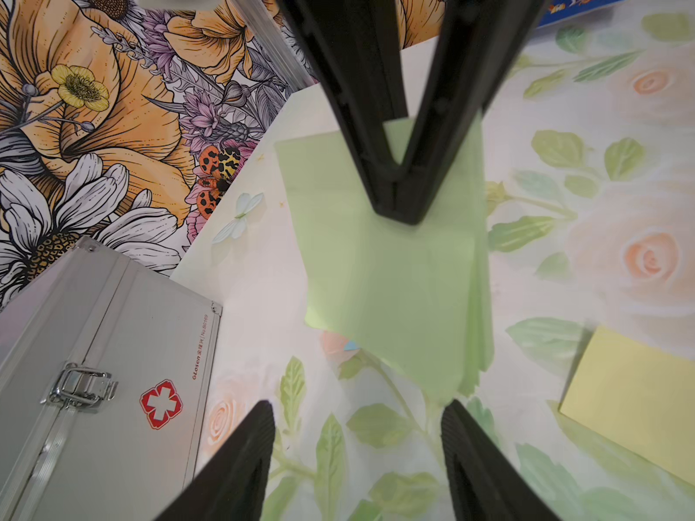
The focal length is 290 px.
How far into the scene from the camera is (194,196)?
1.911 feet

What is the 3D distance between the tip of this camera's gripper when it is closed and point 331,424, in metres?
0.16

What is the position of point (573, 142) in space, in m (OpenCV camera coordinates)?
(0.191, -0.093, 0.234)

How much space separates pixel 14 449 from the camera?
203 millimetres

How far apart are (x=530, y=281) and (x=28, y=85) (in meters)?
0.66

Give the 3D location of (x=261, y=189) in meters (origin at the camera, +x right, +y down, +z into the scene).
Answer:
(-0.152, -0.120, 0.527)

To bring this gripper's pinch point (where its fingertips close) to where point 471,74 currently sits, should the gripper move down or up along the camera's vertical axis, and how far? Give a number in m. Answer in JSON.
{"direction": "up", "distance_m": 0.078}

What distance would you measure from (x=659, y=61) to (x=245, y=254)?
0.49 metres

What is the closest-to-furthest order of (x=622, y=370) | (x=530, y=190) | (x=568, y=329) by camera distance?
(x=622, y=370)
(x=568, y=329)
(x=530, y=190)

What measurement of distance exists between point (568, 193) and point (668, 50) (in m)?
0.15

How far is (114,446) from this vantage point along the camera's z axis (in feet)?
0.81

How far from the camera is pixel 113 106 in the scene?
19.00 inches

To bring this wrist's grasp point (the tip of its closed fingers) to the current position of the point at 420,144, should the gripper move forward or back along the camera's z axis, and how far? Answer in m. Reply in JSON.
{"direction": "back", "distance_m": 0.032}

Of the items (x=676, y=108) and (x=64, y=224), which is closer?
(x=676, y=108)

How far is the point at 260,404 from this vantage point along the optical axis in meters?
0.10

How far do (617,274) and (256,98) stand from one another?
2.347 ft

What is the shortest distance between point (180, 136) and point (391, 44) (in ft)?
1.98

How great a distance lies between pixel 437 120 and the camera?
0.196ft

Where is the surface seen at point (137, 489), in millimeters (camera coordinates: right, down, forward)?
(-168, 172, 247)

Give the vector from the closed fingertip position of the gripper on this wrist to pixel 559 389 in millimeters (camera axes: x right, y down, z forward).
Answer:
(119, 23, 70)

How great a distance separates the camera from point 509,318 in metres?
0.20

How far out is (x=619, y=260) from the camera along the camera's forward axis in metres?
0.18

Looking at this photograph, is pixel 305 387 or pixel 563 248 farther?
pixel 305 387

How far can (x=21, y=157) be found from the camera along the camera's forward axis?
417mm

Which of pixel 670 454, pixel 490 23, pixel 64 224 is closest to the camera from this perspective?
pixel 490 23

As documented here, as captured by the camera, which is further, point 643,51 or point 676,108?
point 643,51

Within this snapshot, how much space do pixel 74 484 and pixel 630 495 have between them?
1.110 ft
